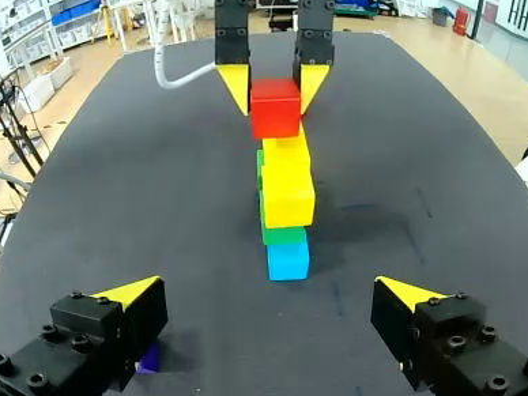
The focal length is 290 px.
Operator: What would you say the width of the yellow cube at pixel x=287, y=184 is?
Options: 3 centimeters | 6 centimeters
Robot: 3 centimeters
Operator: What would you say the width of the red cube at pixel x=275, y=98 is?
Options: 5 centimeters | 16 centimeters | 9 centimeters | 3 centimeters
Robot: 3 centimeters
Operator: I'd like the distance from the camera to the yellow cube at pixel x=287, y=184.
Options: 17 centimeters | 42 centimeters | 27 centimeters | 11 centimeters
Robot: 17 centimeters
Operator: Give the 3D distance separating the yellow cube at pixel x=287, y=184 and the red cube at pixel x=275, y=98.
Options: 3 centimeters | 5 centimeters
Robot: 5 centimeters
